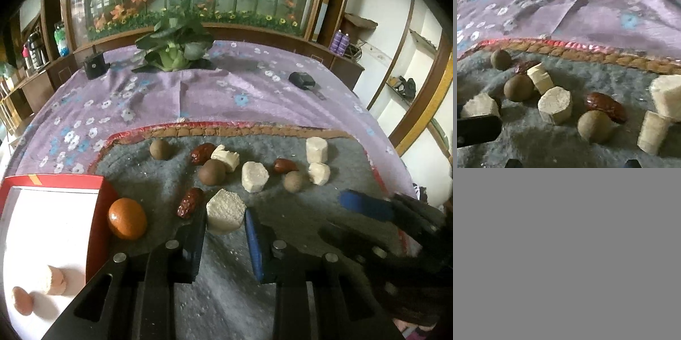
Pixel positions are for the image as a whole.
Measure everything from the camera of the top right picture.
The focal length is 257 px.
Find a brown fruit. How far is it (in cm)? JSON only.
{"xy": [595, 125], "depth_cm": 16.8}
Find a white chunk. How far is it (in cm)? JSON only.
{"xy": [652, 134], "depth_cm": 15.2}
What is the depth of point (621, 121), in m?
0.183
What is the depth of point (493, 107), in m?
0.181
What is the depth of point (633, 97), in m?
0.197
